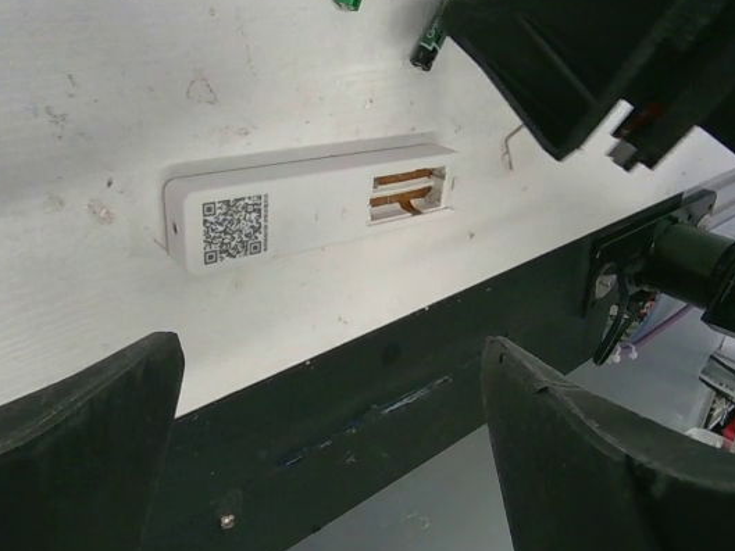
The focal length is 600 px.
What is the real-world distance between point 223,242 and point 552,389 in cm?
16.0

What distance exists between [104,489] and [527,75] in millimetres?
196

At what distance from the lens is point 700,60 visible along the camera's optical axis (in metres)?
0.181

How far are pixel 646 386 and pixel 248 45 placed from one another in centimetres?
61.9

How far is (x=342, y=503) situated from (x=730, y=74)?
32.1 centimetres

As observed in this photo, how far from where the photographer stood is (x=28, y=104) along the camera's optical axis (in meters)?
0.192

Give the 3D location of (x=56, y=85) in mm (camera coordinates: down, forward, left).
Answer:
(-63, 195, 103)

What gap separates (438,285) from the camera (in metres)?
0.367

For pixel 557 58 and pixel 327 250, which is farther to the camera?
pixel 327 250

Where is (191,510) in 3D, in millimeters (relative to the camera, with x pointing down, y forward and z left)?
(121, 306, 91)

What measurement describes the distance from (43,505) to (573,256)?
1.411 feet

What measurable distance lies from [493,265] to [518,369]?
0.929 feet

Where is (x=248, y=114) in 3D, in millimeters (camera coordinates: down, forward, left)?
(-66, 244, 49)

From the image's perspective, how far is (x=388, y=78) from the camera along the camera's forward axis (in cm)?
28.3

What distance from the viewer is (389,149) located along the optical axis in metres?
0.298

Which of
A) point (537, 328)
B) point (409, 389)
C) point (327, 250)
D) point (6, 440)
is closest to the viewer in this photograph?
point (6, 440)

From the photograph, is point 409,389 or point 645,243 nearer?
point 409,389

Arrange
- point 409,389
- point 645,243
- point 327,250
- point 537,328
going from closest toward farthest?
1. point 327,250
2. point 409,389
3. point 537,328
4. point 645,243

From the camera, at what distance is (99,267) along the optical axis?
9.01 inches

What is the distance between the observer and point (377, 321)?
345mm

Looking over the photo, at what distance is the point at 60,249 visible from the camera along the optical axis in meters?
0.216

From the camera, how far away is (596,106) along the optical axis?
0.202 meters

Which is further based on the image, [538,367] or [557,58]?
[557,58]
